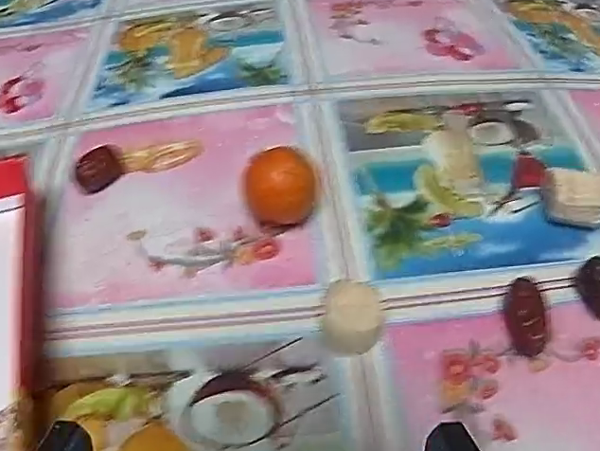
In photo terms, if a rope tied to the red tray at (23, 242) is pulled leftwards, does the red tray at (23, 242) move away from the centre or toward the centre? away from the centre
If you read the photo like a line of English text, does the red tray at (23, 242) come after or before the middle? before
